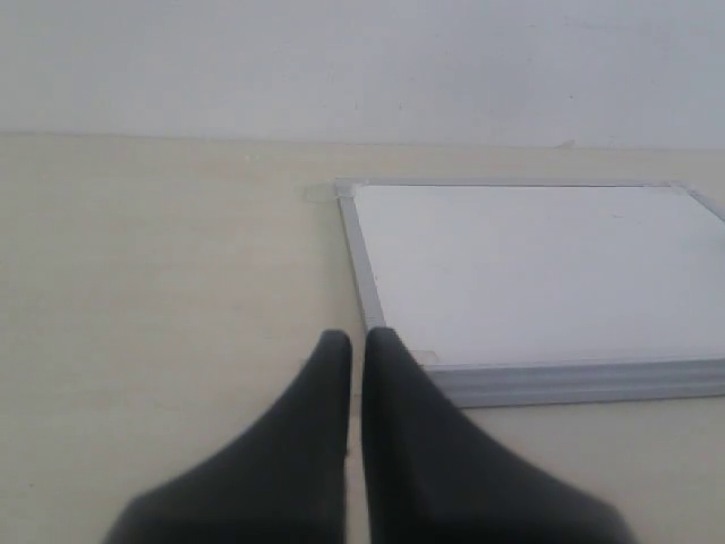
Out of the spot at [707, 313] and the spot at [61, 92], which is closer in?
spot at [707, 313]
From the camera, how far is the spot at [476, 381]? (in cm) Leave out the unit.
36.0
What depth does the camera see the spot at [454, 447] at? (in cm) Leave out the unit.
7.4
